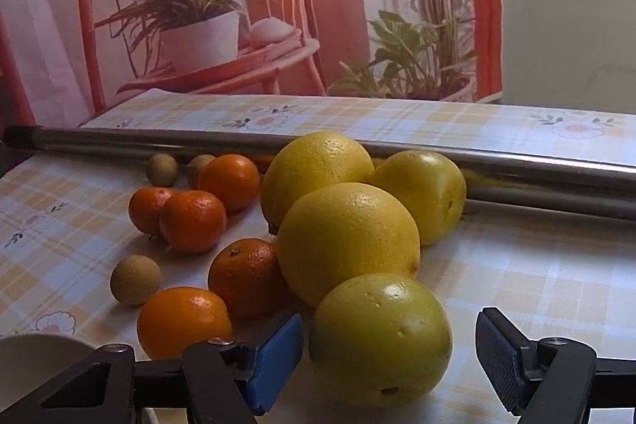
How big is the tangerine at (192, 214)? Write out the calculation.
Physical size: about 3.5 cm
Endpoints: (192, 190), (192, 254)
Size in pixels = 254 - 190 = 64 px
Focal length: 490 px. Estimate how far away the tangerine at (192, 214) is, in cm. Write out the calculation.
Distance = focal length * physical size / size in pixels = 490 * 3.5 / 64 = 26.8 cm
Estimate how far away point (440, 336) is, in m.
0.132
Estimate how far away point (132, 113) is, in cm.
53.7
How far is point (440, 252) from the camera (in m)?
0.237
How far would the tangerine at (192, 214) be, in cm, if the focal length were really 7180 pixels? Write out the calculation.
Distance = focal length * physical size / size in pixels = 7180 * 3.5 / 64 = 392.7 cm
